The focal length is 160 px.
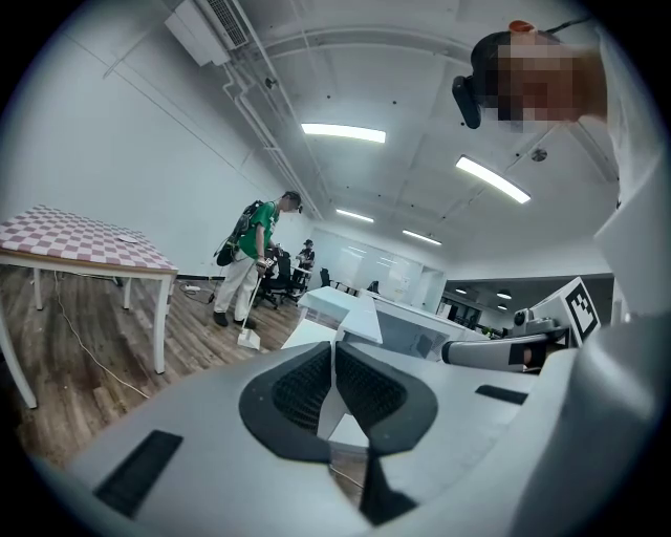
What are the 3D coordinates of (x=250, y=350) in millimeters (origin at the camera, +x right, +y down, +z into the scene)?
(-846, 853, 1370)

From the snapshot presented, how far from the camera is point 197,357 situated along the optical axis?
0.94 metres

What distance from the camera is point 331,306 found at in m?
1.48

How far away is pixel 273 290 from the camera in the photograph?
3.20 m

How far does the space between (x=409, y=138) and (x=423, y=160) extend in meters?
0.62

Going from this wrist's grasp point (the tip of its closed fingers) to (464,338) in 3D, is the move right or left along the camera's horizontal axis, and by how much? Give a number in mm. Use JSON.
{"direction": "right", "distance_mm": 392}

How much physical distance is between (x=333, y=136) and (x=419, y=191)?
2558 mm

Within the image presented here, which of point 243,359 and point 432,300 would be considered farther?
point 432,300

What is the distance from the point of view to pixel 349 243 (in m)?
5.46

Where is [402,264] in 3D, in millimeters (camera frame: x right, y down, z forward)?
(2304, -41, 5153)

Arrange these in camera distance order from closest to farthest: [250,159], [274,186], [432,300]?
[250,159], [274,186], [432,300]

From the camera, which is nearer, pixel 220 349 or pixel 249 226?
pixel 220 349

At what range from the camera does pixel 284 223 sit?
451.1cm

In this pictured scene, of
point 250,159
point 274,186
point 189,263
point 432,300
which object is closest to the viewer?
point 189,263

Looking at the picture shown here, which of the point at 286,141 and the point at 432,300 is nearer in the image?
the point at 286,141

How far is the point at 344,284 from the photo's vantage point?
5.27 meters

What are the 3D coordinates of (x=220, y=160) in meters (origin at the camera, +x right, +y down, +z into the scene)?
(-1.885, -1.746, 2.005)

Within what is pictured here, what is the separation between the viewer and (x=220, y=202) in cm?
233.3

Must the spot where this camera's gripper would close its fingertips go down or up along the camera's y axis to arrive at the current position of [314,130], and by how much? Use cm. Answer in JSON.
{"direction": "up", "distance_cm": 201.8}

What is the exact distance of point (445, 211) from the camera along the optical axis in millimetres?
3971

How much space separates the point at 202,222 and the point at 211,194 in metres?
0.49

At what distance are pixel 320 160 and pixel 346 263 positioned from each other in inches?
130.53

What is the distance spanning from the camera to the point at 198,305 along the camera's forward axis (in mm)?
1639

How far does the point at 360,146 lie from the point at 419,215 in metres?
3.06

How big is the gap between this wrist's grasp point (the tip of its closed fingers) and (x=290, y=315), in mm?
2941

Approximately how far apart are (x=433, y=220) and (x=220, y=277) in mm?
6129

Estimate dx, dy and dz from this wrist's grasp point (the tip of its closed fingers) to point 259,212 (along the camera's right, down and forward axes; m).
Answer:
(-0.802, -0.623, 1.433)
